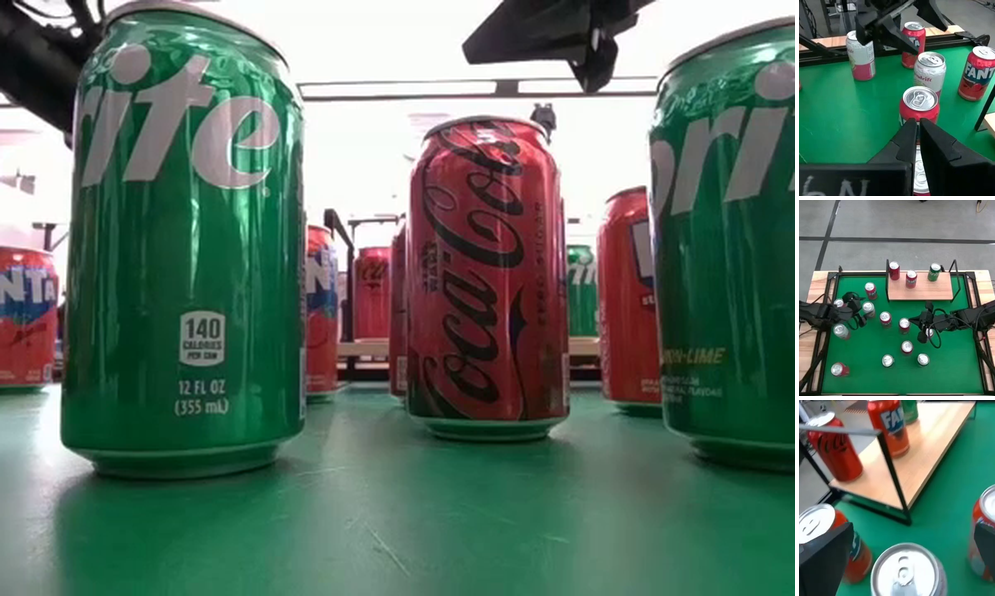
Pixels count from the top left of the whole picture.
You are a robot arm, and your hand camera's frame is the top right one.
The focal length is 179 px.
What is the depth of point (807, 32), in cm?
141.4
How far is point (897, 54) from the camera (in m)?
0.589
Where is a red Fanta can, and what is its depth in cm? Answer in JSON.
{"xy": [977, 73], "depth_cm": 38.3}
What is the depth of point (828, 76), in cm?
50.1
